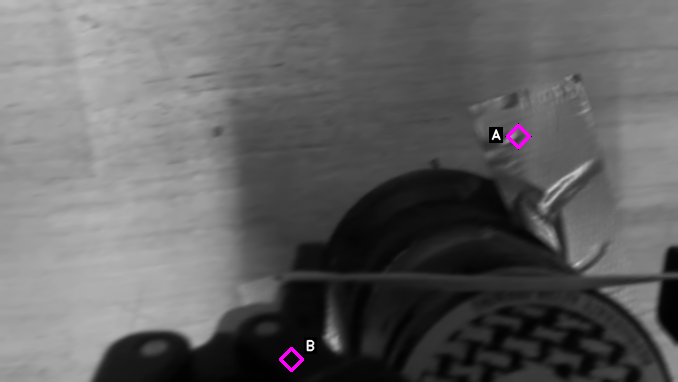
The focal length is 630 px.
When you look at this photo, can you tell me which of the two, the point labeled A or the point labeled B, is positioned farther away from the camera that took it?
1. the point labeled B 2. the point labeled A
2
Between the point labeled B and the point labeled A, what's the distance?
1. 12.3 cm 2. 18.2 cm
2
